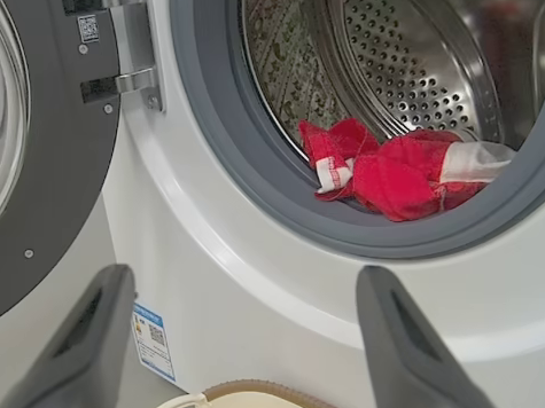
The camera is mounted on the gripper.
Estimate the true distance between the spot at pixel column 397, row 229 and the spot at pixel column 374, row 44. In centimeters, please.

43.8cm.

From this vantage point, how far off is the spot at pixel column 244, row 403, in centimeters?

55.7cm.

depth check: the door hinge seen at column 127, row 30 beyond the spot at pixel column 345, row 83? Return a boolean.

False

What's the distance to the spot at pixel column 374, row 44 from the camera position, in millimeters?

795mm.

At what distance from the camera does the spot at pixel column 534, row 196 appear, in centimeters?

35.9cm.

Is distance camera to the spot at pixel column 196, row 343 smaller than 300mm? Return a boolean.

False

